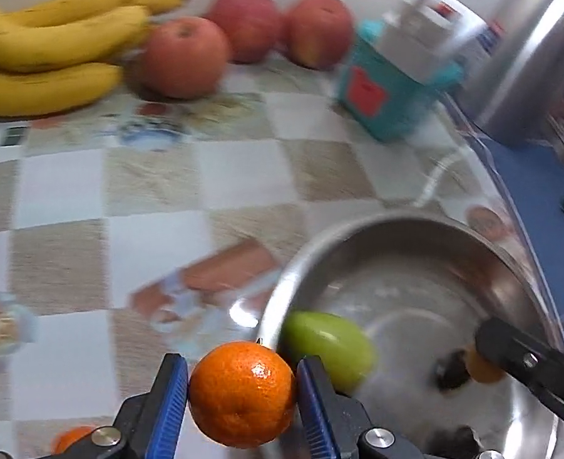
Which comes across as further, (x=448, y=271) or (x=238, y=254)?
(x=448, y=271)

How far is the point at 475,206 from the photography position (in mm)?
333

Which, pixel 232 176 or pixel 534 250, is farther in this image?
pixel 534 250

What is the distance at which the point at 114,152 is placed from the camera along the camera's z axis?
0.859 feet

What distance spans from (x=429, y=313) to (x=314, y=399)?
7.56 inches

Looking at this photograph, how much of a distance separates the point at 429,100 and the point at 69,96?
30.3cm

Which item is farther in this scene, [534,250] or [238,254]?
[534,250]

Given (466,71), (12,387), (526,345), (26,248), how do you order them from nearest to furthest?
(526,345), (12,387), (26,248), (466,71)

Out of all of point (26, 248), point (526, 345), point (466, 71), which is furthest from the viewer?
point (466, 71)

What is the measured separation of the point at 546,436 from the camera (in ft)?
0.665

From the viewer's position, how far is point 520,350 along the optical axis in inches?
5.25

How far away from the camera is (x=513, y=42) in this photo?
33.7 centimetres

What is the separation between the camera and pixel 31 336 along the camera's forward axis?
0.605ft

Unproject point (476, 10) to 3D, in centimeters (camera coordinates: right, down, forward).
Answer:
(29.1, -32.1, 44.4)

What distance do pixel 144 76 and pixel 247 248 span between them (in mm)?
172

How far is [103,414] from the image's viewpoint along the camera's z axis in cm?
17.6

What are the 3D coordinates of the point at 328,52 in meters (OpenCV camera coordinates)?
(0.050, -0.178, 0.357)

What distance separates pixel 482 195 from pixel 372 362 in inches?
9.11

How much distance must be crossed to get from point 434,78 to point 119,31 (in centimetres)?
25.1

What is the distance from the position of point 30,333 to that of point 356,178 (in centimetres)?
26.1

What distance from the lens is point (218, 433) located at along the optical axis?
11.0 cm

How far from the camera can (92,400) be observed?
178mm

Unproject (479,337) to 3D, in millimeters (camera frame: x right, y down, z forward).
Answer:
(92, 47, 156)
